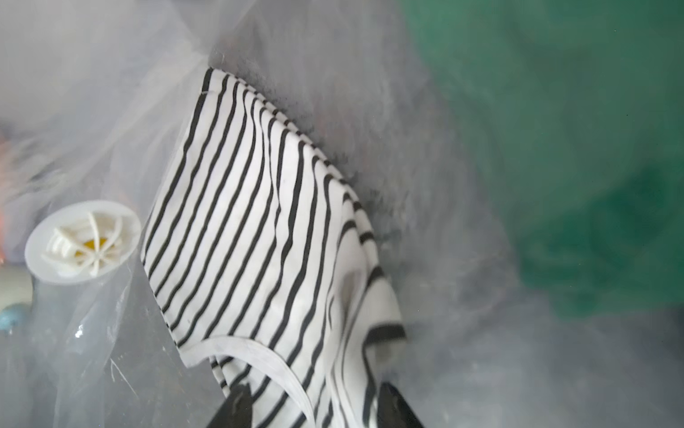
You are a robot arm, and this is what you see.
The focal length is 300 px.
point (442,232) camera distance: 17cm
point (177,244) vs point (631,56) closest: Point (631,56)
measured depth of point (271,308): 22cm
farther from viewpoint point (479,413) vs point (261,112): Point (261,112)
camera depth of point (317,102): 21cm
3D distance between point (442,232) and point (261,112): 15cm
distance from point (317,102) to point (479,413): 20cm
